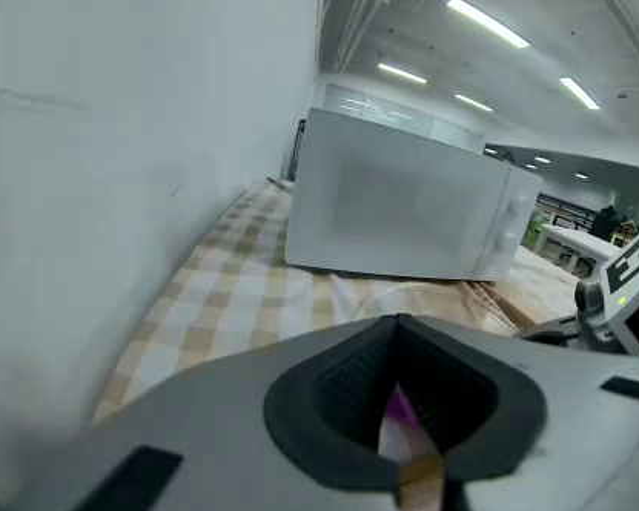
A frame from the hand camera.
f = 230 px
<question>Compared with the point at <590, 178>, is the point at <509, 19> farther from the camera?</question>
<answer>no</answer>
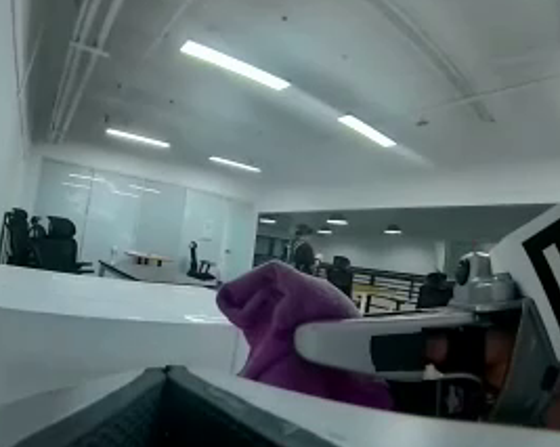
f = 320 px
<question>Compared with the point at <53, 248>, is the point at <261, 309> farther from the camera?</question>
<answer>no</answer>
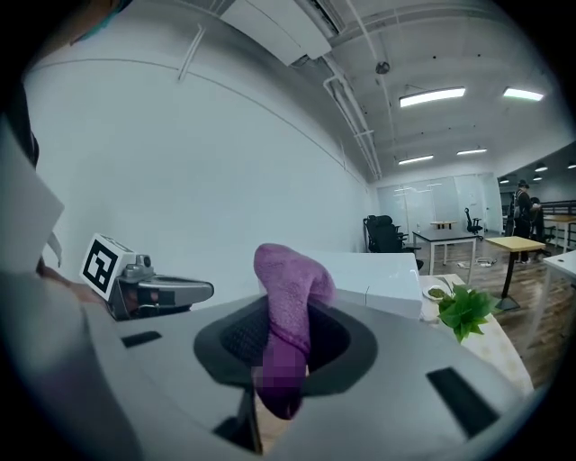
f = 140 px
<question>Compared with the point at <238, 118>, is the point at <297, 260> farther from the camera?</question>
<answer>no</answer>
